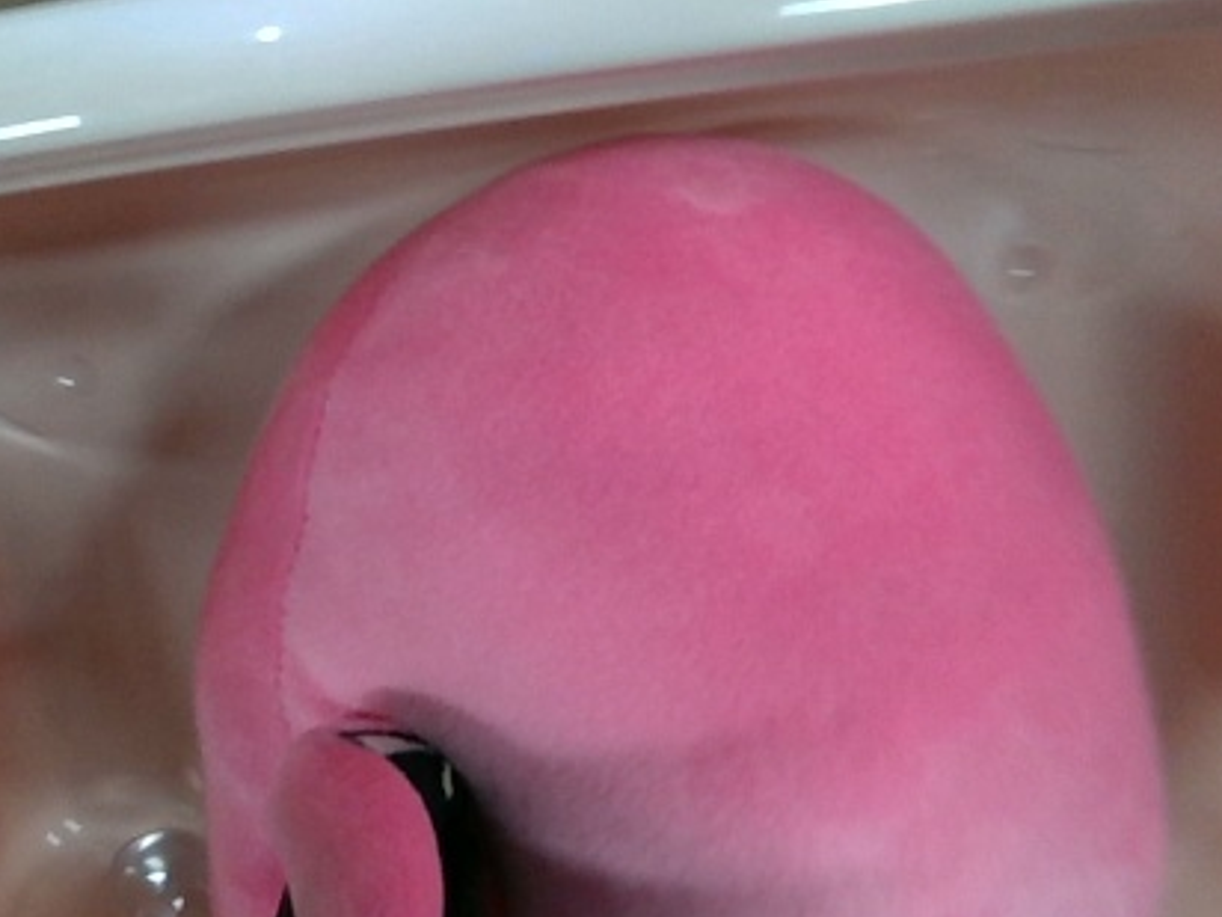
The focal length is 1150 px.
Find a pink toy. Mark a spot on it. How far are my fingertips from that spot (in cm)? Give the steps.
Where the fingertips would meet: at (388, 895), depth: about 16.4 cm
Pink toy: at (665, 494), depth: about 14.9 cm
Ahead = object depth - fingertip depth = 14.9 - 16.4 = -1.5 cm
Right of the fingertips: about 3.7 cm
Down from the fingertips: about -5.8 cm
Total distance = sqrt(ahead^2 + right^2 + down^2) = sqrt((-1.5)^2 + 3.7^2 + (-5.8)^2) = 7.0 cm
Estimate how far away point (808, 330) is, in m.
0.154
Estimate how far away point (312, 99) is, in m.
0.096
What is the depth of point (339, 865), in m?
0.122
